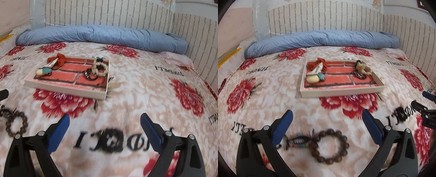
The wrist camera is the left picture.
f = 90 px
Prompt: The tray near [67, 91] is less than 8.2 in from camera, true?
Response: No

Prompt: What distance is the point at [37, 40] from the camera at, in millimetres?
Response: 670 mm

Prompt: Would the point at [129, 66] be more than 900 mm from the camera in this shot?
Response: No

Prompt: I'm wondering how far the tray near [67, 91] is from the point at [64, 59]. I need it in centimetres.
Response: 23.0 cm

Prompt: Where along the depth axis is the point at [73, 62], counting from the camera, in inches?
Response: 17.8 in

